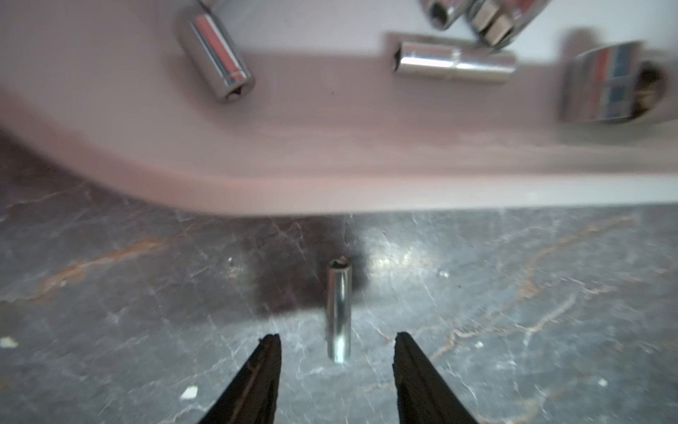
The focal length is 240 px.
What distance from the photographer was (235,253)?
10.7 cm

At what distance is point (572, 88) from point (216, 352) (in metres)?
0.197

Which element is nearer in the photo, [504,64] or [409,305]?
[504,64]

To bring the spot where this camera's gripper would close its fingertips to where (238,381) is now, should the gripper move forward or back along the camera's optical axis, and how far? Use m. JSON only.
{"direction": "back", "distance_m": 0.025}

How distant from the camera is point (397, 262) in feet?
0.384

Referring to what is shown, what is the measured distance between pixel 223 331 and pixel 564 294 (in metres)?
0.187

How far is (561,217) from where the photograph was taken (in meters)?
0.123

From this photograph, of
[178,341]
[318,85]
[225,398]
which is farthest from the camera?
[178,341]

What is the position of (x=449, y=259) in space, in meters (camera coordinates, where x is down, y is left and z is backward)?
(0.023, -0.057, -0.120)

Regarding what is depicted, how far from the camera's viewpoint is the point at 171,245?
0.340ft

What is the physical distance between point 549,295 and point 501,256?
4.3 centimetres

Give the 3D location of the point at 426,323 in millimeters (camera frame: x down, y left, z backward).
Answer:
(57, -48, -128)

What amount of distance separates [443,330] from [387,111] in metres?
0.112

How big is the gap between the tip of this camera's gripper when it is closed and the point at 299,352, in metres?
0.038

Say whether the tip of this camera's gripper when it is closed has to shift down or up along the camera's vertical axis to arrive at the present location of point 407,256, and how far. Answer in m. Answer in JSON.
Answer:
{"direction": "up", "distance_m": 0.029}

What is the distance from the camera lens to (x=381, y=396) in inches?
5.35

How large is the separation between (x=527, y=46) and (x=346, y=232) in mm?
105

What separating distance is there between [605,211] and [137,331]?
0.792 ft

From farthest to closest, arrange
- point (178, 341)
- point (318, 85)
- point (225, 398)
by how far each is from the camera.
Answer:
1. point (178, 341)
2. point (318, 85)
3. point (225, 398)

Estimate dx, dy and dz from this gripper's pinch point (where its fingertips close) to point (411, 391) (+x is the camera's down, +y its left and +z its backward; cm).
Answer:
(0.4, -2.4, 1.9)

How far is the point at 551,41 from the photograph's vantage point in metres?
0.099

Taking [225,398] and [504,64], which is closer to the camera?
[225,398]

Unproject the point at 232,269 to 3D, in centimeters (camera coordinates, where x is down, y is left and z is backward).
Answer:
(2.5, 4.8, -10.9)

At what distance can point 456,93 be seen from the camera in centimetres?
9.8

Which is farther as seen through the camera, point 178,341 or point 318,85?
point 178,341

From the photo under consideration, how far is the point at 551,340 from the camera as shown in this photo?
0.142m

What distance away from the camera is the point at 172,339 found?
113mm
